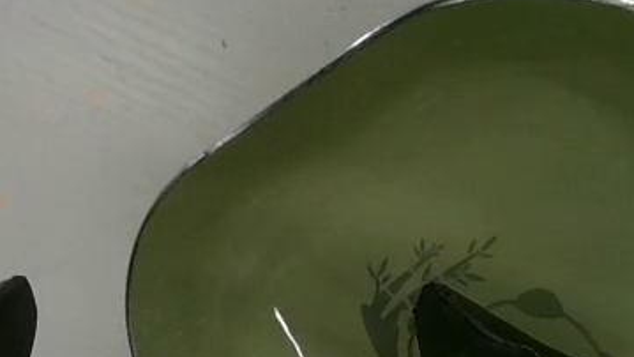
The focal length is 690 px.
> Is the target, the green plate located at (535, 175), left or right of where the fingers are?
Pretty sure it's right.
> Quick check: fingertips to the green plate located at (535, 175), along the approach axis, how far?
0.7 inches or so.
